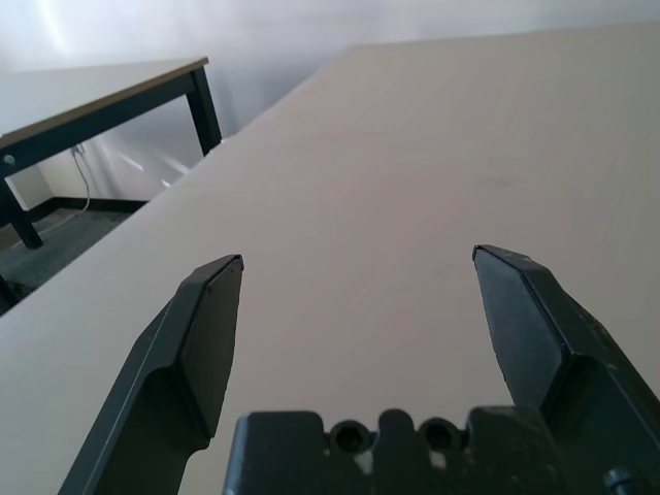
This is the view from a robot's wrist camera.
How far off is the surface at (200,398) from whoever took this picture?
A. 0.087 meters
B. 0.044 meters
A.
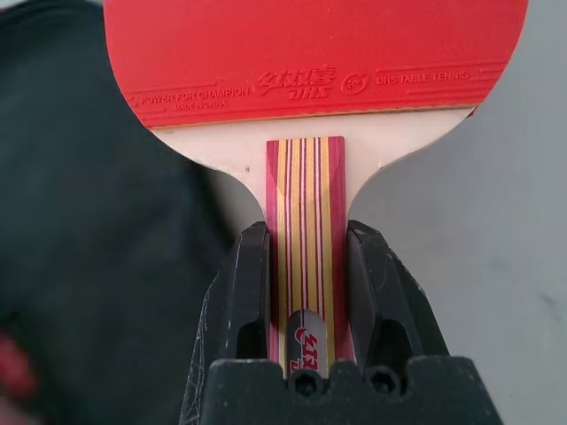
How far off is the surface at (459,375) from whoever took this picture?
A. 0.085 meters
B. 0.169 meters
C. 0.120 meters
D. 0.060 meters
D.
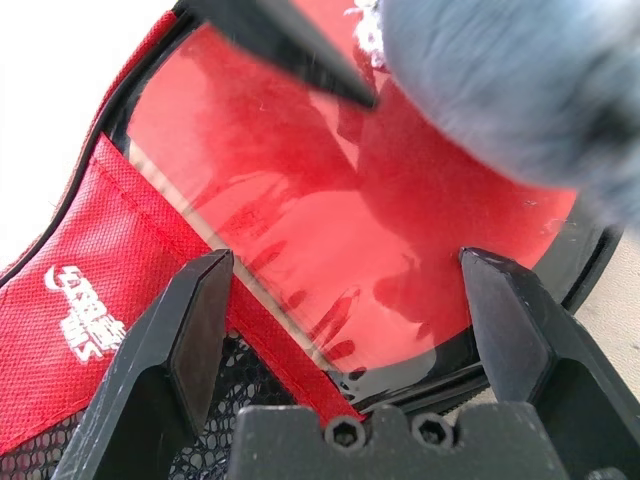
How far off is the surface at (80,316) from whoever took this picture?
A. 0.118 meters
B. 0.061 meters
A.
